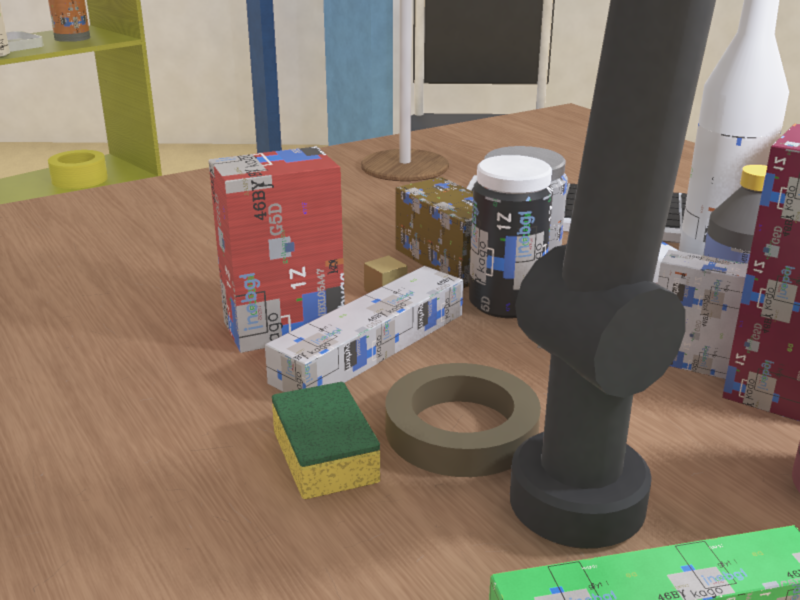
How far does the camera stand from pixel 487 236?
2.620ft

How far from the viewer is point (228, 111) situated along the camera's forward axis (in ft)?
13.233

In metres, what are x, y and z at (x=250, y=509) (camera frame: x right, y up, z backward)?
(-0.098, -0.138, -0.592)

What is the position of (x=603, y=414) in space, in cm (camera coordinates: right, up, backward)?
(12.1, -6.8, -53.3)

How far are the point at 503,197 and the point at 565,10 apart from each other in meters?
3.288

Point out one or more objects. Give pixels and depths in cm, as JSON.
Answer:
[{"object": "block", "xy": [382, 272], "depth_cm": 85.0}, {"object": "box", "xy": [277, 241], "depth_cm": 74.3}]

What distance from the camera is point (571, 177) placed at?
1187 mm

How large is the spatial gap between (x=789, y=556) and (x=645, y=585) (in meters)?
0.088

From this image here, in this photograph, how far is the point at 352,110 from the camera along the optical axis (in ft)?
10.810

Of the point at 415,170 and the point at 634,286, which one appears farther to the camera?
the point at 415,170

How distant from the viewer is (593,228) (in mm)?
490

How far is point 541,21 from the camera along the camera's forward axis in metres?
2.696

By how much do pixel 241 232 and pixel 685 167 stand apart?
729mm

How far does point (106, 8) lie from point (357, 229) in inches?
44.57

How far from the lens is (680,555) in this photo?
500 millimetres

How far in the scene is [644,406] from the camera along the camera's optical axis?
2.303 ft

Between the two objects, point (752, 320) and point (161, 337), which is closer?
point (752, 320)

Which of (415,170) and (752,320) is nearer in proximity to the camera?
(752,320)
